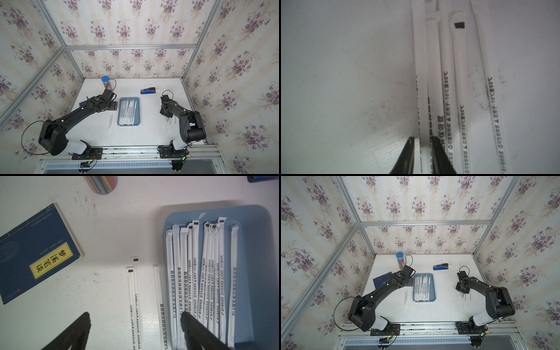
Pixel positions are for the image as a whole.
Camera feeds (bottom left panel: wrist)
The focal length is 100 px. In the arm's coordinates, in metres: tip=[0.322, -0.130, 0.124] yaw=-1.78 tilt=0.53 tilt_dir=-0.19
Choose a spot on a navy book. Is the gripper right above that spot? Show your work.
Navy book: at (34, 254)
Spot straight below the gripper: (138, 290)
Offset right in the picture: about -0.220 m
Offset up in the picture: about 0.074 m
Picture right, in the arm's axes = (cos(yaw), sin(yaw)) = (cos(-1.78), sin(-1.78)) = (-0.208, -0.978)
Picture up, in the arm's axes = (-sin(yaw), cos(yaw)) = (0.978, -0.208)
Move = offset right * picture right + offset up * picture up = -0.220 * (-0.208, -0.978) + 0.074 * (0.978, -0.208) = (0.118, 0.200) m
Target = tip + move = (0.322, -0.130) + (0.118, 0.200) = (0.440, 0.070) m
Length of the move = sqrt(0.118^2 + 0.200^2) = 0.232 m
Lined up (within 0.02 m)? 0.232 >= 0.02, so no
